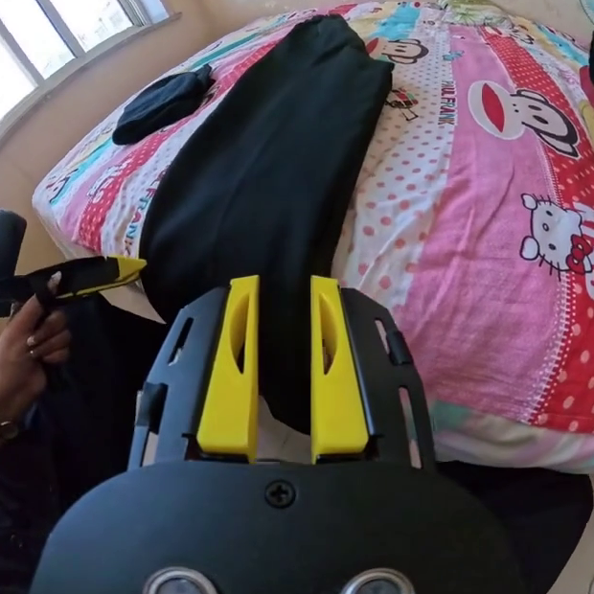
Q: What's the range from the camera to pixel (227, 104)? No need to be exact. Write numbers in words.
A: Thirty-one centimetres.
Q: Quick one: pixel (367, 102) or pixel (424, 306), which is farther out from the camera?
A: Pixel (367, 102).
Q: From the viewpoint of this shot, is pixel (148, 163) under 20 centimetres away? Answer yes or no.
A: No.
